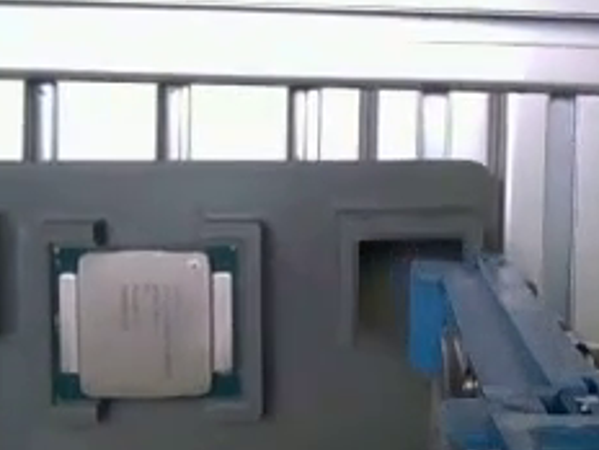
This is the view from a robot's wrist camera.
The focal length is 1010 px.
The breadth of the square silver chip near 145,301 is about 3.7 cm.
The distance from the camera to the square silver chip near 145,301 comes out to 28.7 cm.
